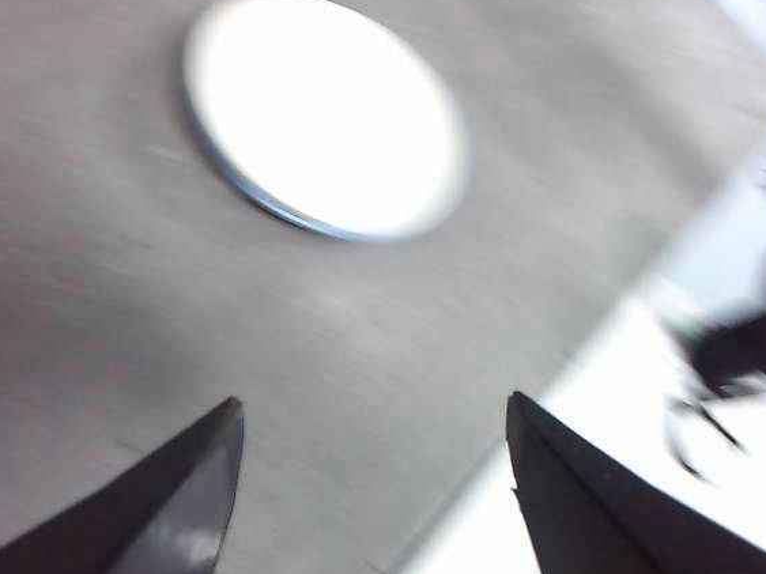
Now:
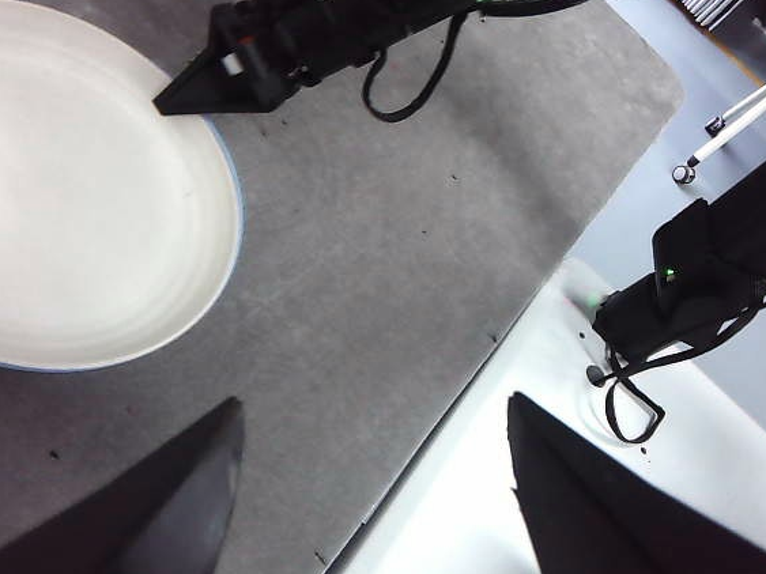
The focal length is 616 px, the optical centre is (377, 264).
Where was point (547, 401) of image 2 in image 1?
[627, 433]
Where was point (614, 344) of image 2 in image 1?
[703, 378]
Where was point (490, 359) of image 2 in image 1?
[570, 384]
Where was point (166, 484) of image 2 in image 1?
on the gripper
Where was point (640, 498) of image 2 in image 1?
on the gripper
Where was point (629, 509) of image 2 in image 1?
on the gripper
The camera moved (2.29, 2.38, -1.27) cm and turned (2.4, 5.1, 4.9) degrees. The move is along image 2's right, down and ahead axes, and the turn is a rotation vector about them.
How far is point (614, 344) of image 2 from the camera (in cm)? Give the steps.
In image 1: (703, 378)
Lens distortion: small
Without the rotation = (703, 378) rotated by (-2.4, -5.1, -4.9) degrees = (647, 374)
Disparity in x = 647 - 614 = 33 px
Pixels from centre = 647 - 377 = 270 px
Depth = (focal length * move right - pixels from centre * move ahead) / disparity = (616 * 2.29 - 270 * (-1.27)) / 33 = (1410.64 - (-342.9)) / 33 = 1753.54 / 33 = 53.1 cm
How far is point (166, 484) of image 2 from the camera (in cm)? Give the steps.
In image 1: it moves with the camera, so can't triangulate
Depth by eye ≈ 8.7 cm
